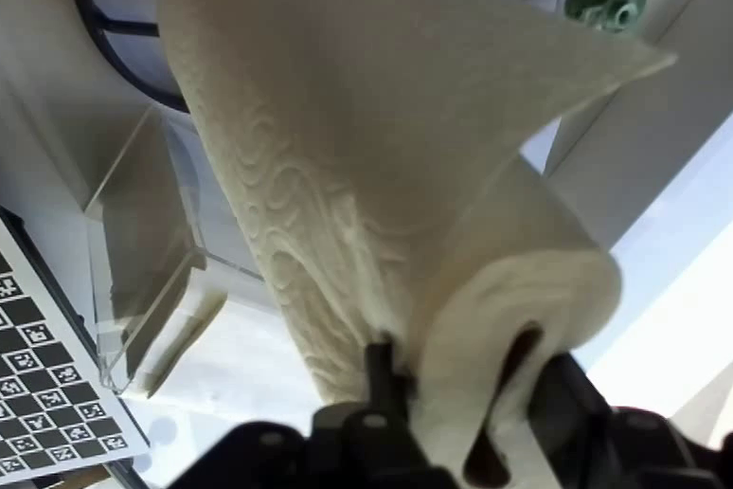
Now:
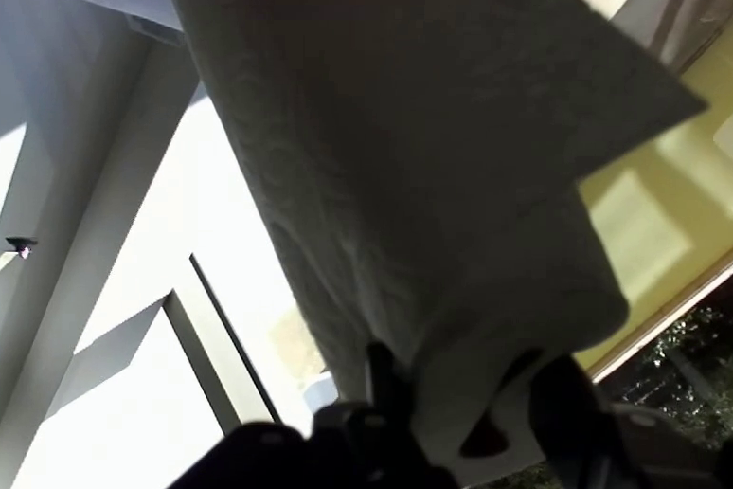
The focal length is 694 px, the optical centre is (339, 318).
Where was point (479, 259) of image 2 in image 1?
moved
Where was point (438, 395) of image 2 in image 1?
moved
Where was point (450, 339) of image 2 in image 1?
moved
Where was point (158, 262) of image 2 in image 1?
out of view
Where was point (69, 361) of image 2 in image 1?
out of view
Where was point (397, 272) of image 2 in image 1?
moved
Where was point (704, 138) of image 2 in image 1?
out of view
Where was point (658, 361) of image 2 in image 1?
out of view
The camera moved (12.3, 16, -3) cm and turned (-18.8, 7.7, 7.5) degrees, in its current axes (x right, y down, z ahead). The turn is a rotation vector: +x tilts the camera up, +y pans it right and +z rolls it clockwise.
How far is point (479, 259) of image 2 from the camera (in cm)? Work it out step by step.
Match in image 1: it moved, so can't triangulate
Depth by eye ≈ 13.9 cm
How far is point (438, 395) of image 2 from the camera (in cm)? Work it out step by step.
Match in image 1: it moved, so can't triangulate
Depth by eye ≈ 15.0 cm
